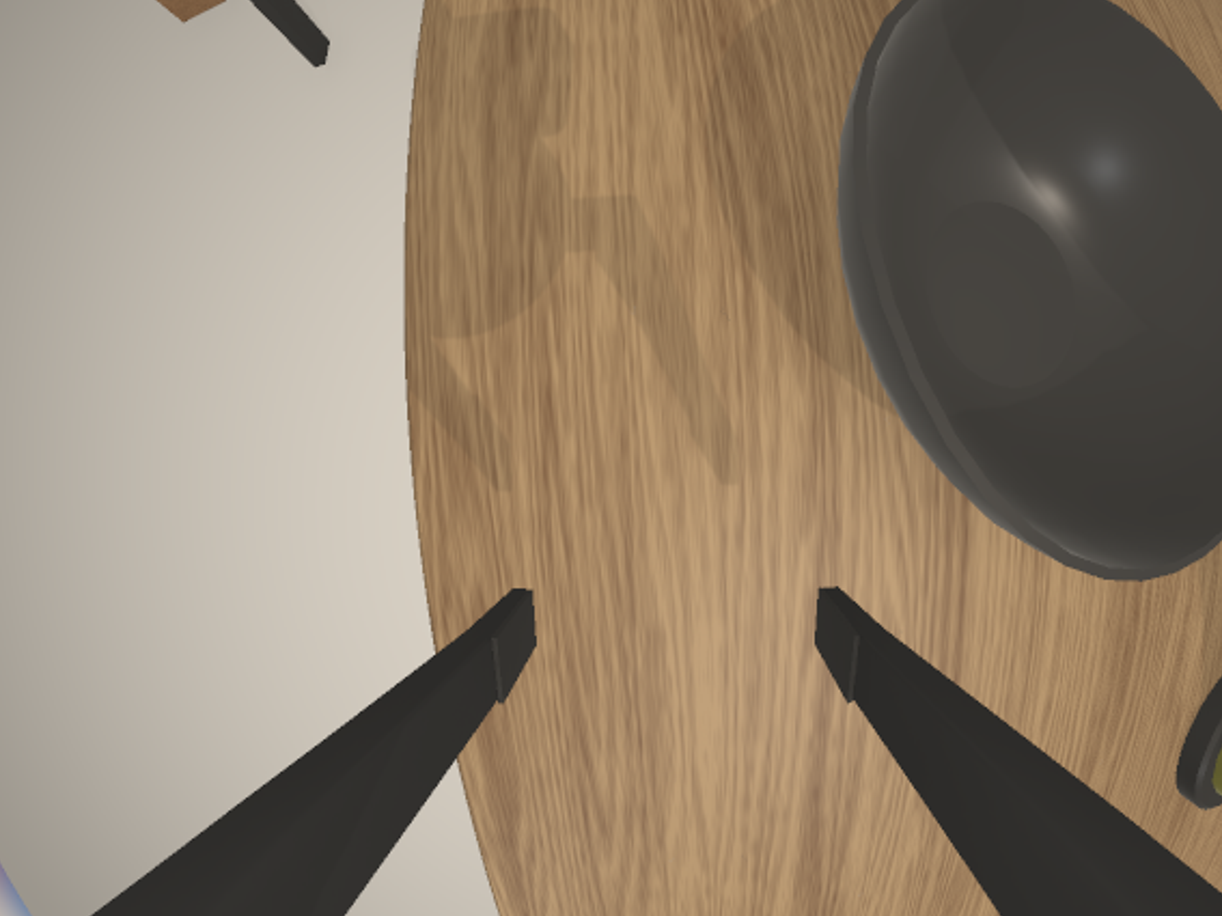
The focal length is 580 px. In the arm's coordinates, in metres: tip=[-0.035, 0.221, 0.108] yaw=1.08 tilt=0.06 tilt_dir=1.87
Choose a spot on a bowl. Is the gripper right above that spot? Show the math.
Bowl: at (1065, 270)
Going straight down, the gripper lands at: (668, 563)
Offset right in the picture ≈ 0.152 m
Offset up in the picture ≈ 0.102 m
Picture right, in the arm's axes = (cos(yaw), sin(yaw)) = (cos(1.08), sin(1.08)) = (0.471, 0.882)
Picture up, in the arm's axes = (-sin(yaw), cos(yaw)) = (-0.882, 0.471)
Move = offset right × picture right + offset up × picture up = 0.152 × (0.471, 0.882) + 0.102 × (-0.882, 0.471) = (-0.018, 0.182) m
Goal = tip + move = (-0.035, 0.221) + (-0.018, 0.182) = (-0.053, 0.403) m
Distance to move = √((-0.018)² + 0.182²) = 0.183 m
Lined up (within 0.02 m)? 0.183 ≥ 0.02, so no
